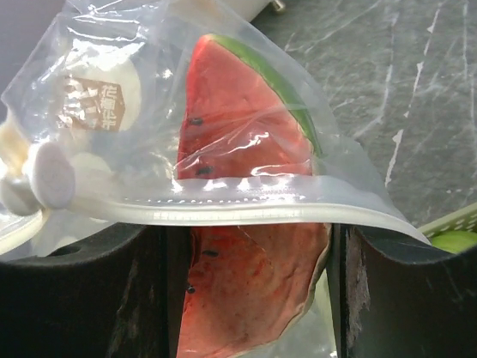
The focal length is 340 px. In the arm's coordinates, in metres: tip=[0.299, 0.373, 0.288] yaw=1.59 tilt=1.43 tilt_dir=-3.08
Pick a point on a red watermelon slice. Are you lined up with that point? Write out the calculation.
Red watermelon slice: pixel (250, 289)
Where the gripper would land if it went straight down: (267, 187)
Gap right in the image ≈ -0.008 m
Gap up in the image ≈ -0.042 m
Image right, in the arm's axes = (cos(yaw), sin(yaw)) = (cos(1.59), sin(1.59)) = (-0.019, 1.000)
Image up, in the arm's axes = (-sin(yaw), cos(yaw)) = (-1.000, -0.019)
Move = gap right · image right + gap up · image up = -0.008 · (-0.019, 1.000) + (-0.042) · (-1.000, -0.019) = (0.042, -0.007) m
Target = tip + move = (0.299, 0.373) + (0.042, -0.007) = (0.341, 0.366) m
Distance to move = √(0.042² + (-0.007)²) = 0.043 m
Lined up (within 0.02 m)? 0.043 ≥ 0.02, so no
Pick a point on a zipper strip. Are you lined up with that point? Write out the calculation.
Zipper strip: pixel (250, 208)
Where the gripper would land if it went straight down: (267, 187)
Gap right in the image ≈ 0.008 m (measured in the arm's xy plane; from this camera angle, the point appears left of the landing spot)
Gap up in the image ≈ -0.023 m
Image right, in the arm's axes = (cos(yaw), sin(yaw)) = (cos(1.59), sin(1.59)) = (-0.019, 1.000)
Image up, in the arm's axes = (-sin(yaw), cos(yaw)) = (-1.000, -0.019)
Move = gap right · image right + gap up · image up = 0.008 · (-0.019, 1.000) + (-0.023) · (-1.000, -0.019) = (0.023, 0.008) m
Target = tip + move = (0.299, 0.373) + (0.023, 0.008) = (0.322, 0.381) m
Distance to move = √(0.023² + 0.008²) = 0.024 m
Lined up (within 0.02 m)? 0.024 ≥ 0.02, so no
